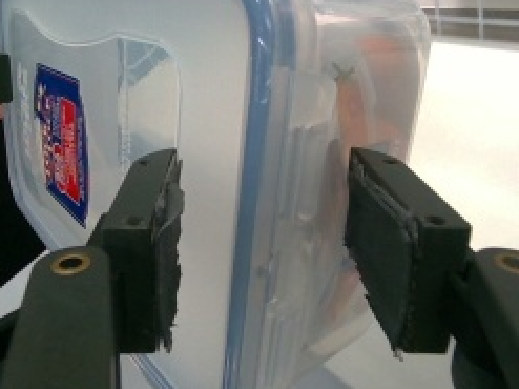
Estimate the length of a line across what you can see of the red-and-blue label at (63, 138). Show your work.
Physical span ≈ 6.5 cm
Edge pixels: (55, 72), (73, 214)
Apparent span = √((73 − 55)² + (214 − 72)²) = 143 px
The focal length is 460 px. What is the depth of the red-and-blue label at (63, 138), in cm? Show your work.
Depth = focal length × physical span ÷ apparent span = 460 × 6.5 ÷ 143 = 20.9 cm
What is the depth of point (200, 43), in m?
0.099
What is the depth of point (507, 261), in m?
0.069
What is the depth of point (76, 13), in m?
0.177
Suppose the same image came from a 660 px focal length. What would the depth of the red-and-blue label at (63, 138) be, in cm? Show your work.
Depth = focal length × physical span ÷ apparent span = 660 × 6.5 ÷ 143 = 30.0 cm
